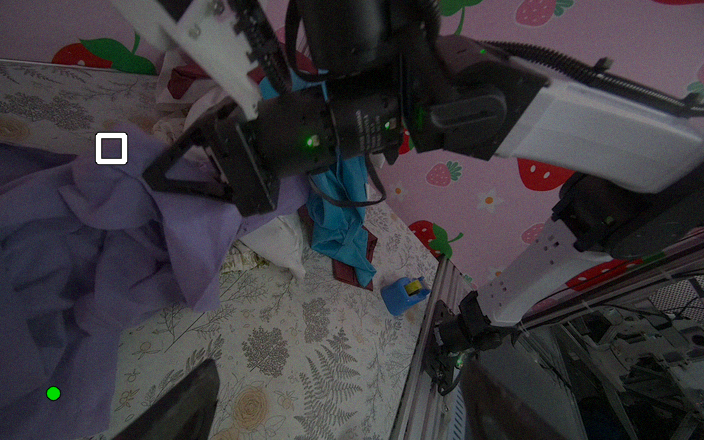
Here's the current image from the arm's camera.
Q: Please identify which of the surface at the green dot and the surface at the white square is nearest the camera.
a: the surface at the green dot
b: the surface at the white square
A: b
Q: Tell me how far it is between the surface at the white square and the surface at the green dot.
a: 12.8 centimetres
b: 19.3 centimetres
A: b
